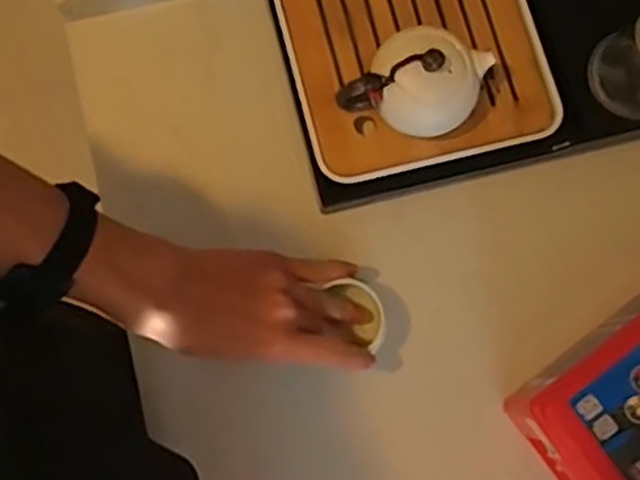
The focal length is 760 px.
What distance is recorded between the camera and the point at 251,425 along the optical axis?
2.769 feet

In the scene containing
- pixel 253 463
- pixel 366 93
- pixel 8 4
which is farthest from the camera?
pixel 8 4

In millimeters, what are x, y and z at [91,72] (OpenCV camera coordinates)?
(-194, -142, 638)

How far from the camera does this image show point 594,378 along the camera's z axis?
0.51 meters

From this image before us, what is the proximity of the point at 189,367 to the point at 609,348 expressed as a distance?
485 mm

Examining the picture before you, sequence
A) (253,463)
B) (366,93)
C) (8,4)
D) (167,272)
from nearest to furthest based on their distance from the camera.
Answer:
1. (167,272)
2. (366,93)
3. (253,463)
4. (8,4)

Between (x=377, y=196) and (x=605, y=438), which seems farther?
(x=377, y=196)

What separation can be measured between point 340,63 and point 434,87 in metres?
0.09

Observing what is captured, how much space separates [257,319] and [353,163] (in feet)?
0.54

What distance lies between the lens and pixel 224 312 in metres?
0.49

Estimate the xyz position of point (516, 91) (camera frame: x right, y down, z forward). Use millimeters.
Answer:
(158, -120, 609)

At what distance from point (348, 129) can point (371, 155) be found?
0.03 m

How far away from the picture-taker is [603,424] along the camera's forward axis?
0.50 m

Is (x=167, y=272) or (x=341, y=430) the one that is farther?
(x=341, y=430)

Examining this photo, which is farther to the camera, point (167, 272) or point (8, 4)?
point (8, 4)

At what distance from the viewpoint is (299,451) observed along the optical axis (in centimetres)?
83.4

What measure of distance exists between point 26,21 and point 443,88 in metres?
1.58

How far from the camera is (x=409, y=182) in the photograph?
23.90 inches

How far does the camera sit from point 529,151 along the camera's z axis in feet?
2.01

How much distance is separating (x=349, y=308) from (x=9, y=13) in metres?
1.58

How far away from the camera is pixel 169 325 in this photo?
0.50 m

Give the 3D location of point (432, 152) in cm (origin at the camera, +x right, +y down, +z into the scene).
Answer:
(8.8, -6.9, 59.6)

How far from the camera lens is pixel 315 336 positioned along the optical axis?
522mm
